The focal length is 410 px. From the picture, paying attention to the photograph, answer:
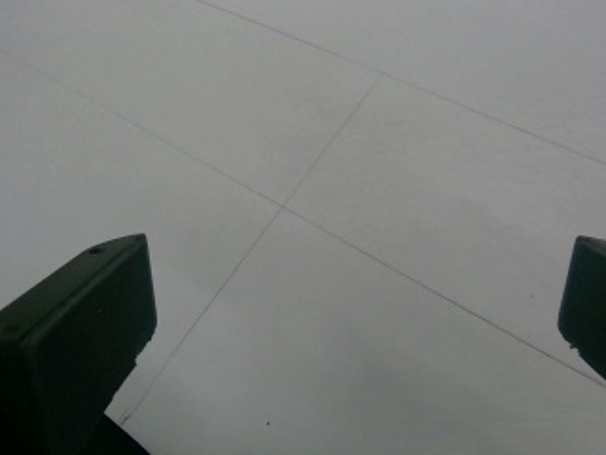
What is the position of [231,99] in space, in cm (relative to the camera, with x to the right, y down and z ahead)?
(-3.8, -6.8, 22.1)

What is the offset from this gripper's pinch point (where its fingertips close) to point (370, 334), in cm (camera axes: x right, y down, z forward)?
(1.4, 3.6, 5.1)

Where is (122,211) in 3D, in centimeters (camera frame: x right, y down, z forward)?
(-8.7, -0.8, 20.1)

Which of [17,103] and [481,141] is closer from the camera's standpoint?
[481,141]

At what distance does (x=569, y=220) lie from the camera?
0.172 m

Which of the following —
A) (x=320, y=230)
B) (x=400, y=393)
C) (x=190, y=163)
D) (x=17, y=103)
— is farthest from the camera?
(x=17, y=103)

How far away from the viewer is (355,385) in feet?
0.512

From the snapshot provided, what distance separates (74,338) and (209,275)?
0.386 feet

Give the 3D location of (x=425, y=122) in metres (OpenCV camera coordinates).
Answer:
(0.060, -0.052, 0.201)

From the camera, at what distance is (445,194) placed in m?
0.184

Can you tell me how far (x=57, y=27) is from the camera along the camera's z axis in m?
0.262

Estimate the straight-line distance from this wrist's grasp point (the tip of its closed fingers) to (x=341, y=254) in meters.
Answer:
0.066

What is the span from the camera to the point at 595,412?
0.466 ft

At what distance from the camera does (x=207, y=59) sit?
0.772ft

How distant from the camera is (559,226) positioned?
0.561 feet

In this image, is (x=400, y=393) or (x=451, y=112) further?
(x=451, y=112)

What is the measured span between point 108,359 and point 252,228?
4.63 inches

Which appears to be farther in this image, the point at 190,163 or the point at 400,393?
the point at 190,163

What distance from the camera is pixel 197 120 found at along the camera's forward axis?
0.716 ft

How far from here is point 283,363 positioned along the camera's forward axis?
16.3 cm

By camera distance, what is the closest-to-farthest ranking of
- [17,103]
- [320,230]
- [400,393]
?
[400,393], [320,230], [17,103]

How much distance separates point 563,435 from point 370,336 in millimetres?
75

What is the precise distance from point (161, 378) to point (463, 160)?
0.531 ft

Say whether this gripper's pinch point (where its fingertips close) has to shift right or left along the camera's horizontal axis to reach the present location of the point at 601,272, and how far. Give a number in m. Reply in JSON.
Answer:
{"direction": "right", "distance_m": 0.046}

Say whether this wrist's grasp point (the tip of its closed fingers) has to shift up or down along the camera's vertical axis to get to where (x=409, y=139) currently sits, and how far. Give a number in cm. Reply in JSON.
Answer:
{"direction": "up", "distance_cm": 4.9}

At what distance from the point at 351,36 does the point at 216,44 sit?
7.8 centimetres

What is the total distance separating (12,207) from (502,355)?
0.772ft
